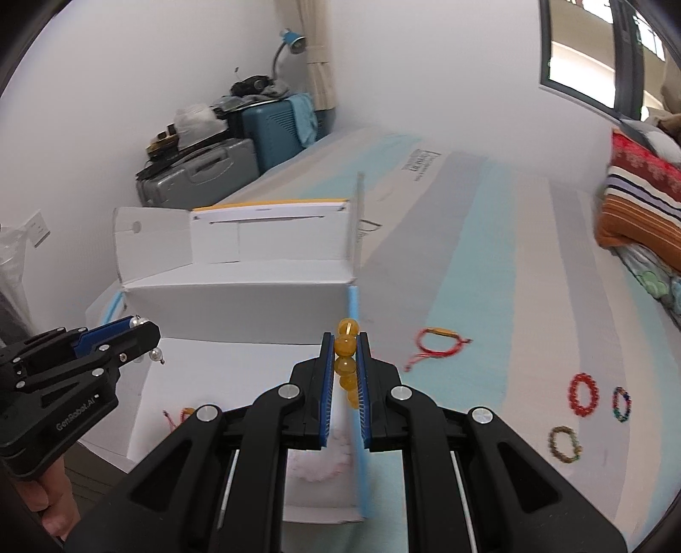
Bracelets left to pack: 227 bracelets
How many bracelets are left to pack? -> There are 227 bracelets left to pack.
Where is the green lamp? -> The lamp is blue, not green, and it's in the back corner by the curtain.
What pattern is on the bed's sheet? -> Striped
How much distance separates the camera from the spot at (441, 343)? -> about 35.7 cm
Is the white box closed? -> No, it's open.
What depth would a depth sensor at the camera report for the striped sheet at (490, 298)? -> about 42.2 cm
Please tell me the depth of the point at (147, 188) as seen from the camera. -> about 63.0 cm
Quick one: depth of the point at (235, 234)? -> about 49.3 cm
